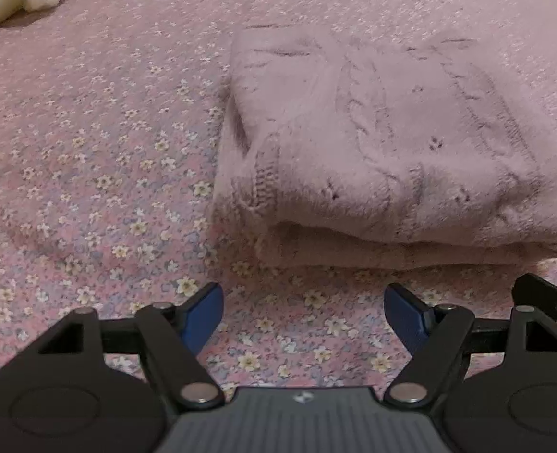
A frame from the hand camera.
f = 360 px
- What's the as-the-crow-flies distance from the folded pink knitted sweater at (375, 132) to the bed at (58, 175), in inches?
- The actual distance between the folded pink knitted sweater at (375, 132) and the bed at (58, 175) is close to 7.9 in.
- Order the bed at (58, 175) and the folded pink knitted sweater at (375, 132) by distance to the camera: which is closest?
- Of the bed at (58, 175) and the folded pink knitted sweater at (375, 132), the lower depth value goes to the folded pink knitted sweater.
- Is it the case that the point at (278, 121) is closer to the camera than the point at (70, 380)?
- No.
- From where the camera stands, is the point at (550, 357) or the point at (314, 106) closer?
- In this photo, of the point at (550, 357) and the point at (314, 106), the one closer to the camera is the point at (550, 357).
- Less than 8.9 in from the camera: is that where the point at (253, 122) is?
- Yes.
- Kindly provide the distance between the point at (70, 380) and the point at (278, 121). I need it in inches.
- distance from the point at (70, 380) to the point at (278, 121) is roughly 4.8 in
